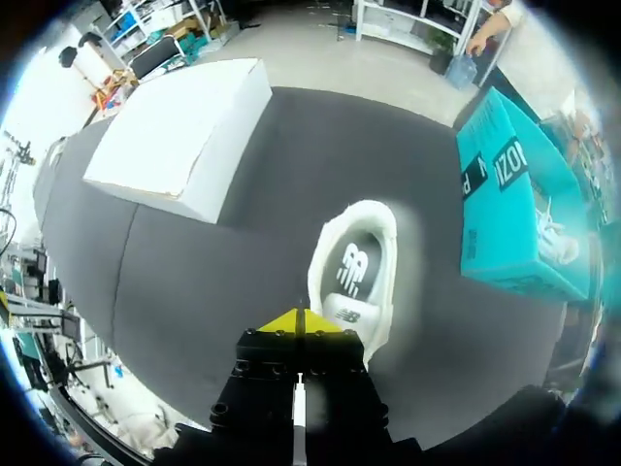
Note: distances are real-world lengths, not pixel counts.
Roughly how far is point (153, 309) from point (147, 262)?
85mm

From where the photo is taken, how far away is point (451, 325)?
23.1cm

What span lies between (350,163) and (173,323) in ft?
1.273

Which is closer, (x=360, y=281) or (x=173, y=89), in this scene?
(x=360, y=281)

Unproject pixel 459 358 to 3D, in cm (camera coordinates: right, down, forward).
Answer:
(25.3, 20.1, 21.5)

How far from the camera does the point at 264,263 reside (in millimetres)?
276

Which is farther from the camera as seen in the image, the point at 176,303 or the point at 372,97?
the point at 372,97

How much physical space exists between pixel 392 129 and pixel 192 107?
1.105 feet

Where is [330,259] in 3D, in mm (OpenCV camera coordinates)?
(26, 24, 203)

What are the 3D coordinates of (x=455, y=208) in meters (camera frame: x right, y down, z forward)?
(0.251, -0.045, 0.270)

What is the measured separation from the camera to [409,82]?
10.65 inches

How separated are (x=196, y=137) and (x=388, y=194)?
0.920 ft

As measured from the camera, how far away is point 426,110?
30.5 centimetres

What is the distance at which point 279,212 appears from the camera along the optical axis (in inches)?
11.39

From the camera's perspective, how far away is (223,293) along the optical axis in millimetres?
271

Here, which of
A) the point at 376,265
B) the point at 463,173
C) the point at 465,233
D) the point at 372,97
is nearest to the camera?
the point at 376,265

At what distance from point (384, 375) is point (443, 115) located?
19.08 inches

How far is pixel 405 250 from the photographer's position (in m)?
0.264

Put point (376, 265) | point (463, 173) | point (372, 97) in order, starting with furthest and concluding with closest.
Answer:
1. point (372, 97)
2. point (463, 173)
3. point (376, 265)

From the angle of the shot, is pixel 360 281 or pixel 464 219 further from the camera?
pixel 464 219

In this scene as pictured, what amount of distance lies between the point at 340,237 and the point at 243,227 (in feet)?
0.510

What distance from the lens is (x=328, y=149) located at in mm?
306

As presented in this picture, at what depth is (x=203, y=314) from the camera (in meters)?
0.267
